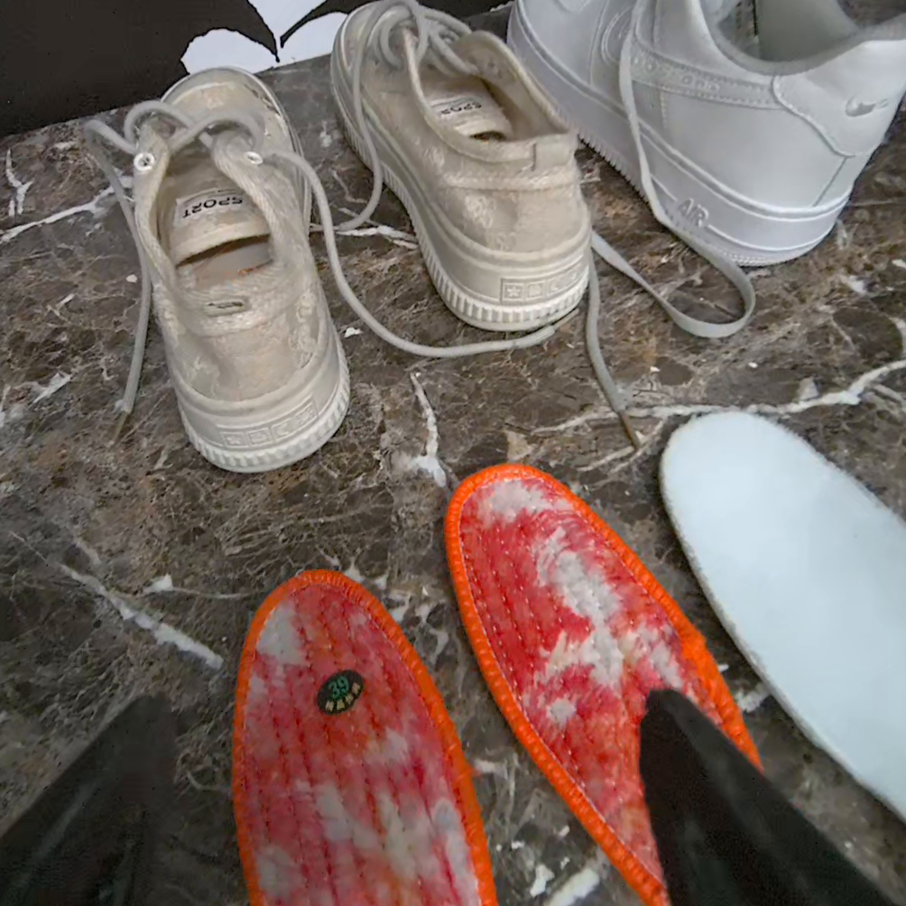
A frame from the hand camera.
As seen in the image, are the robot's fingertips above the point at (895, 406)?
Nope.
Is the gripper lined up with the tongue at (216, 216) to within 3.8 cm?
Nope.
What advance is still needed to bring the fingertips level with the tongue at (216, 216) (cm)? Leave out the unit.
22.9
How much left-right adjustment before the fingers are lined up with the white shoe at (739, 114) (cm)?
15.8 right
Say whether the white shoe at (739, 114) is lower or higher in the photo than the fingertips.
Higher.
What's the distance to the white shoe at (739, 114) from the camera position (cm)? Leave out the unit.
28.0
